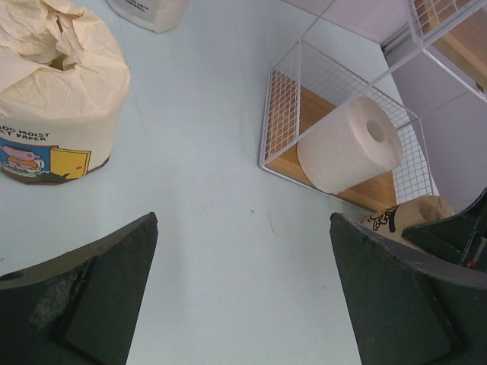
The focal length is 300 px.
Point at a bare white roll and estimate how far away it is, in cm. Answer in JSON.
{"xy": [354, 147], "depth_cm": 37.4}
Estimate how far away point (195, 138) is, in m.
0.384
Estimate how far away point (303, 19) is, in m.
0.644
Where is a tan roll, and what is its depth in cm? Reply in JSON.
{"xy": [423, 209], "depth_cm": 39.1}
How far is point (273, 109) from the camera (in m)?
0.455
